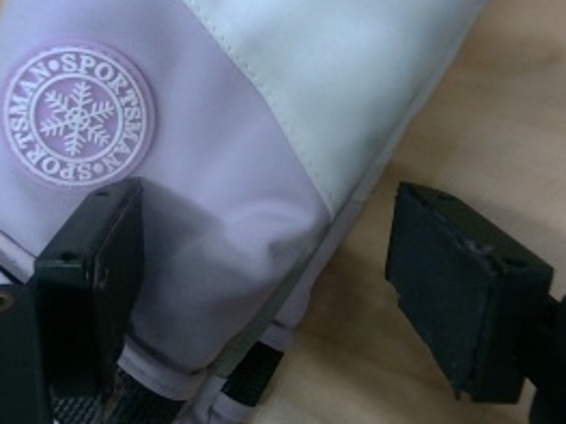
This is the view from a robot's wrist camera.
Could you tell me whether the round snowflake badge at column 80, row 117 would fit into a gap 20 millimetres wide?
No
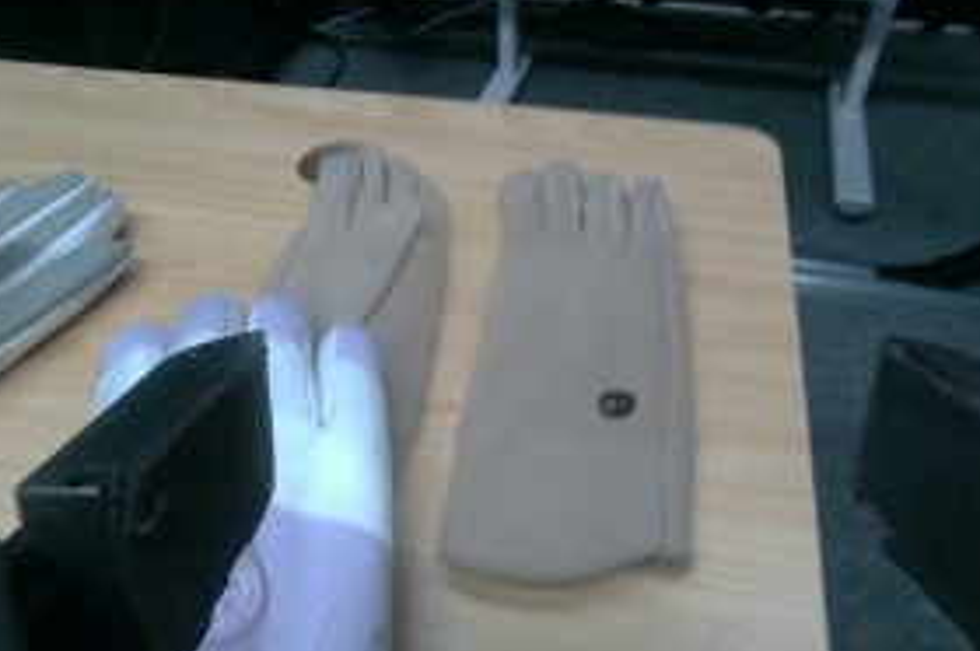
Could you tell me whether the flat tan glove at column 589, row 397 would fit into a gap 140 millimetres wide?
Yes
